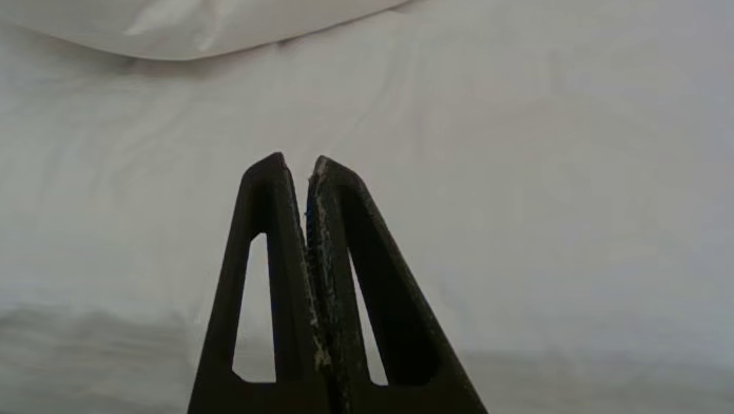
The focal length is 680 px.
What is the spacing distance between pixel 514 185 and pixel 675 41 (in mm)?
233

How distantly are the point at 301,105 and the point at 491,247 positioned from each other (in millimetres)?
153

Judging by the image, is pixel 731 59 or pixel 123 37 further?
pixel 731 59

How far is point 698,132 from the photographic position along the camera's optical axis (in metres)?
0.474

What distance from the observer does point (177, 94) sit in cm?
43.9

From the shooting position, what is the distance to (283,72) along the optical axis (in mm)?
469

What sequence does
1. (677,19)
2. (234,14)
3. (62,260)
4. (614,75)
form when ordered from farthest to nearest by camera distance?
(677,19), (614,75), (234,14), (62,260)

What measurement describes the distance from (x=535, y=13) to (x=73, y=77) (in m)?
0.362

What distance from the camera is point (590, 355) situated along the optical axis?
365 millimetres

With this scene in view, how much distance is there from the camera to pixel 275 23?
0.459 m

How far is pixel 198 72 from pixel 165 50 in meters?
0.045

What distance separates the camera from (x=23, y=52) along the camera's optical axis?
0.473m

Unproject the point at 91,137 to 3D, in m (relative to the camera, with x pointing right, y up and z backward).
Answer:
(-0.171, 0.042, -0.402)

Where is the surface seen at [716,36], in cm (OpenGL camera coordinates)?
(26.2, 13.0, -57.2)

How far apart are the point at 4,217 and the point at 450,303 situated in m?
0.253

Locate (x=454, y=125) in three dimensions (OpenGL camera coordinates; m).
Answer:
(0.052, 0.052, -0.451)

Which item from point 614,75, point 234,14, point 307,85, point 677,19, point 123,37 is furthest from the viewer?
point 677,19

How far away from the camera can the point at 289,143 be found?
42.0 cm

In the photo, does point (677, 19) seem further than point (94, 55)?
Yes

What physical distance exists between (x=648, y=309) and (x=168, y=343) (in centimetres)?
24.8

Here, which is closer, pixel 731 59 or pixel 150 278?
pixel 150 278

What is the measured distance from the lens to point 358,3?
1.672 feet

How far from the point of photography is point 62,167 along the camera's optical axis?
385mm
